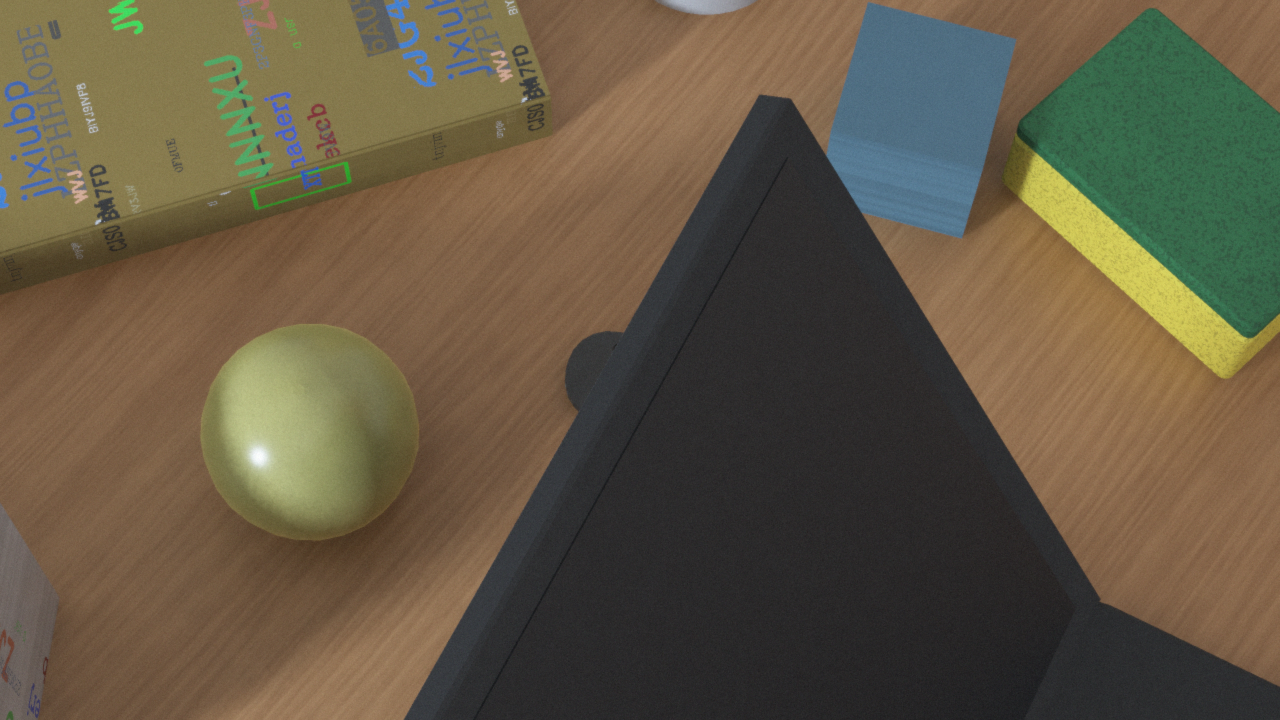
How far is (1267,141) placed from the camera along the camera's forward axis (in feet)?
2.28

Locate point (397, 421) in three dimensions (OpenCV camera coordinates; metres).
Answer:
(-0.062, 0.016, 0.649)

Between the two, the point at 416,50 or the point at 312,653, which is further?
the point at 416,50

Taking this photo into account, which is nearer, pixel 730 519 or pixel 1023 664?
pixel 730 519

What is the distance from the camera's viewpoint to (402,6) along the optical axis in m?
0.72

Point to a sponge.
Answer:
[1164, 186]

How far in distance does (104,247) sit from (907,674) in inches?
10.26

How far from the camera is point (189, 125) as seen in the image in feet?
2.32

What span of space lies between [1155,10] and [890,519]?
21.0cm

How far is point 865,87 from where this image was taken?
69.2 cm

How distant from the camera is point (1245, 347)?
0.68 metres

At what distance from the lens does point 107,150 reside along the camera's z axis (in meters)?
0.70

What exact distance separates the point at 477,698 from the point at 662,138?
0.29m

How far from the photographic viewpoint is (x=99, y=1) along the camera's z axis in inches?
28.41

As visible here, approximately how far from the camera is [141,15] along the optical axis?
0.72 m

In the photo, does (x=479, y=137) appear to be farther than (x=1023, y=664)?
Yes

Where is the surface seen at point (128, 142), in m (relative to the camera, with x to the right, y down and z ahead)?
(-0.142, -0.060, 0.704)

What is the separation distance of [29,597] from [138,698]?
4.3cm
